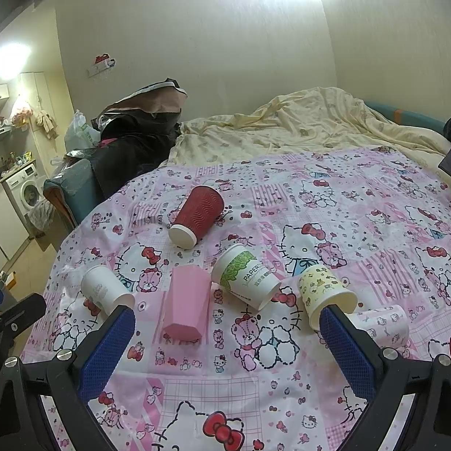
[request] With focus locked on the ribbed red paper cup seen at (197, 216), does the white green-leaf paper cup seen at (245, 280) sit in front of the focus or behind the focus?
[reply] in front of the focus
[request] If a flash went off at the camera, which object would its light reach last, the ribbed red paper cup seen at (197, 216) or the white green-leaf paper cup seen at (245, 280)?
[reply] the ribbed red paper cup
